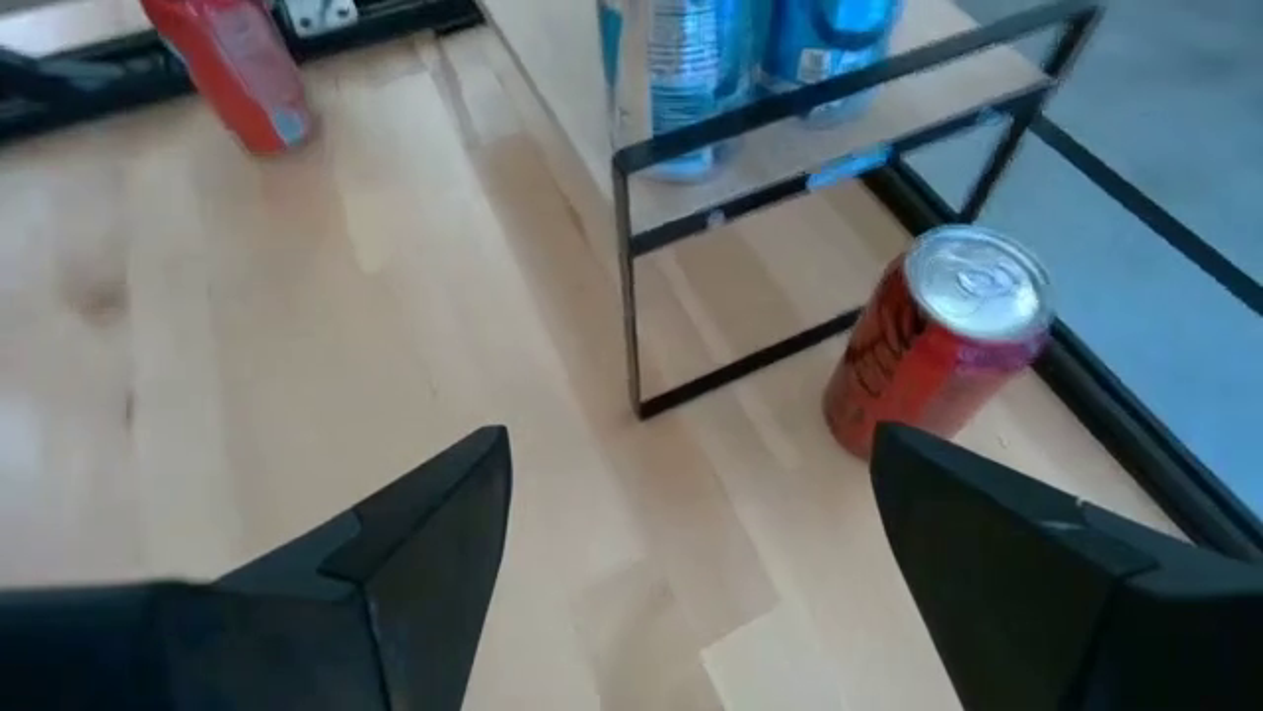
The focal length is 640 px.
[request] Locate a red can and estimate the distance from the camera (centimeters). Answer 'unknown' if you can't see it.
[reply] (944, 340), 24.2cm
